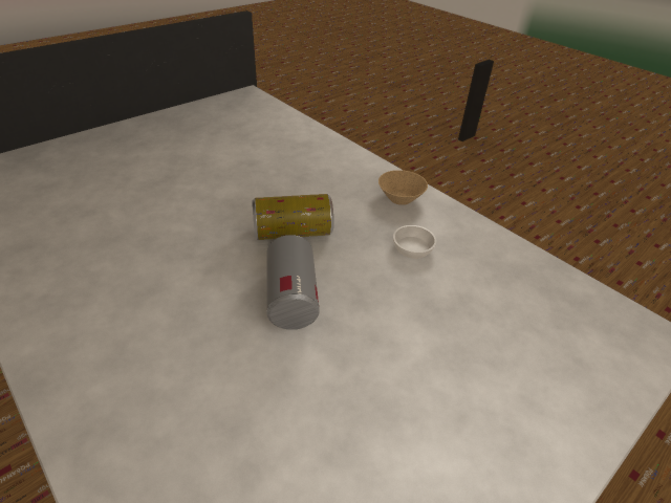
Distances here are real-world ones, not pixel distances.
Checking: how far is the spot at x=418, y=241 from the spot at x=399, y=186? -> 152 mm.
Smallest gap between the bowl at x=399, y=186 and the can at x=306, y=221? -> 105 mm.
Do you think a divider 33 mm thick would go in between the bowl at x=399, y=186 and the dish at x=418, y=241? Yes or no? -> Yes.
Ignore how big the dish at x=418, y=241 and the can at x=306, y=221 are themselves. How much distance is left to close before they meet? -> 94 mm.
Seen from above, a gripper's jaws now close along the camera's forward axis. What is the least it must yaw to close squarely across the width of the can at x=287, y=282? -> 84 deg.
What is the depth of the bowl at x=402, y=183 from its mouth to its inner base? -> 29 mm.
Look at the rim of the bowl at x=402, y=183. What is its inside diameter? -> 84 mm.
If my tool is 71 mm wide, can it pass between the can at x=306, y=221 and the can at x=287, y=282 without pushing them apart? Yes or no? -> No.
